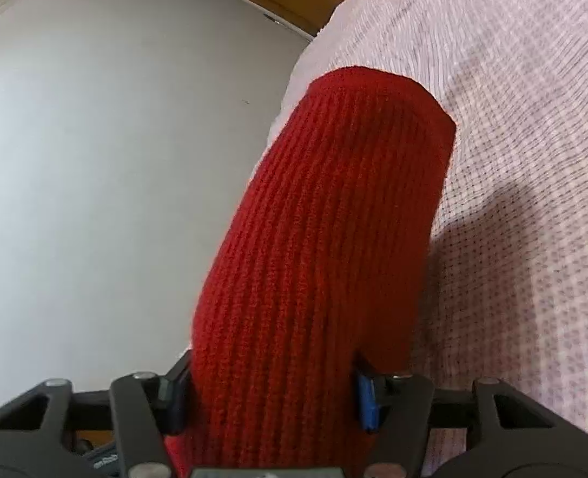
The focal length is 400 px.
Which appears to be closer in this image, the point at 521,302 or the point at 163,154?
the point at 521,302

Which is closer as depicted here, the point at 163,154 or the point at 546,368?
the point at 546,368

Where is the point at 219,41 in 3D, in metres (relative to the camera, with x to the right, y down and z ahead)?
(-0.533, -1.487, 2.738)

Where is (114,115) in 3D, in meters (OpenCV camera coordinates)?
(-1.012, -0.723, 2.076)

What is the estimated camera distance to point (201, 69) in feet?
8.320

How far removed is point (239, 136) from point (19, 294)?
1.583 metres

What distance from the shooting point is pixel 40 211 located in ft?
5.465

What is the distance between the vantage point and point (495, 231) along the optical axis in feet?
0.804

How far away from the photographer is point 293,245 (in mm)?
127

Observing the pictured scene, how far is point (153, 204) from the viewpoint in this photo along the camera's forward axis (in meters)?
1.998

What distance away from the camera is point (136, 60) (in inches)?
90.49

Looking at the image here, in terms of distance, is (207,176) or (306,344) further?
(207,176)

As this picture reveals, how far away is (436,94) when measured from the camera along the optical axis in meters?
0.392

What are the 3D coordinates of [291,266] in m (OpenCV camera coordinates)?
(-0.001, 0.008, 0.123)

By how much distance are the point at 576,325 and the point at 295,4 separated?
3496 mm

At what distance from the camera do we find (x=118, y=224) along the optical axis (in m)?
1.858

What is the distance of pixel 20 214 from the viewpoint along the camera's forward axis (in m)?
1.606

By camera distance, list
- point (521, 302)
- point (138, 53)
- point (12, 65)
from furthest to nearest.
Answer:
point (138, 53), point (12, 65), point (521, 302)

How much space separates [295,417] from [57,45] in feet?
9.159

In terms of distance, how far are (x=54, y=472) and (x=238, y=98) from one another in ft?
8.996

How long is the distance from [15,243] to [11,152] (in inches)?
20.44

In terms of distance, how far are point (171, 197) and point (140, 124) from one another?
502 mm

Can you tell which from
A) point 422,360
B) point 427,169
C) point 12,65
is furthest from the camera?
point 12,65
